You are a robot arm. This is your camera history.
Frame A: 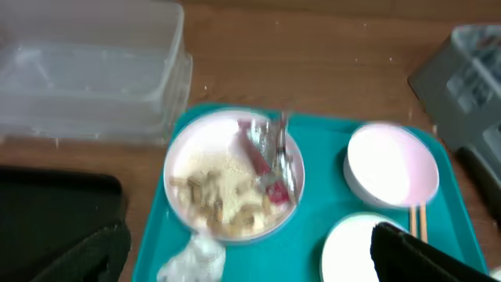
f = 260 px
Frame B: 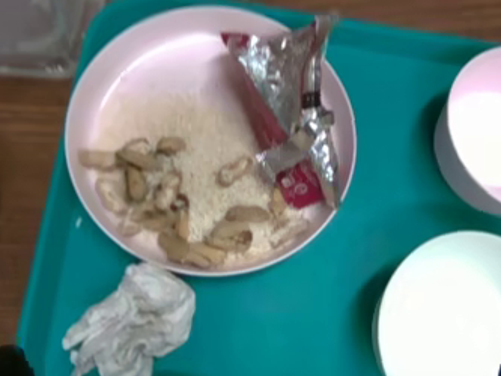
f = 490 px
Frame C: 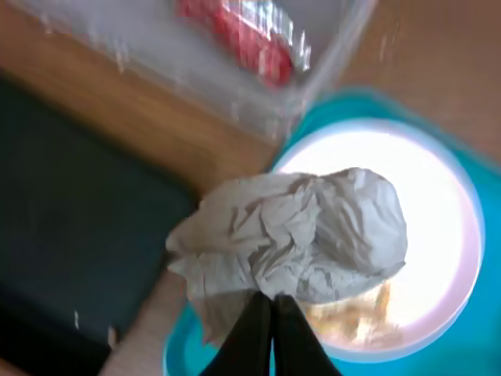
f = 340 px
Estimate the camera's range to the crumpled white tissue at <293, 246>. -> 4.0 in
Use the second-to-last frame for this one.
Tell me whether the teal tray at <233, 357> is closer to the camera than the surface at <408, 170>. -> Yep
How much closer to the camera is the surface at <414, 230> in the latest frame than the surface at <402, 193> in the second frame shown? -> 2.2 in
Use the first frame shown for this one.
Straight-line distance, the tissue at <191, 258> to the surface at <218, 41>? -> 15.6 in
